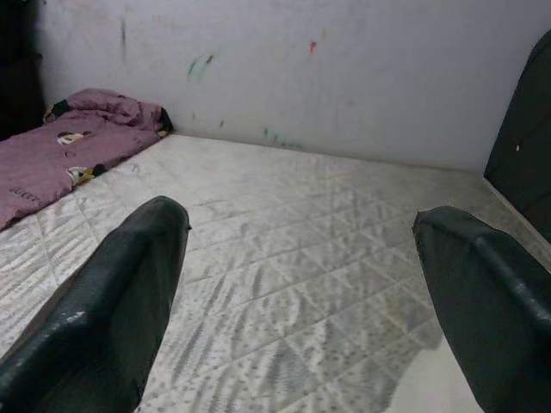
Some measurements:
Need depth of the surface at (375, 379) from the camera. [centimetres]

51.1 cm.

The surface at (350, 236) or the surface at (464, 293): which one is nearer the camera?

The closer one is the surface at (464, 293).

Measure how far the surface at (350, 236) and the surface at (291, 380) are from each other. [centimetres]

Straight line: 42.2 cm.

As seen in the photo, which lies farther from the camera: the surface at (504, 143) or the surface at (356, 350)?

The surface at (504, 143) sits farther back.

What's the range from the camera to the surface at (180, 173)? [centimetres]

About 109.2 cm.

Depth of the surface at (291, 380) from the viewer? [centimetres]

Somewhere near 49.8 cm.

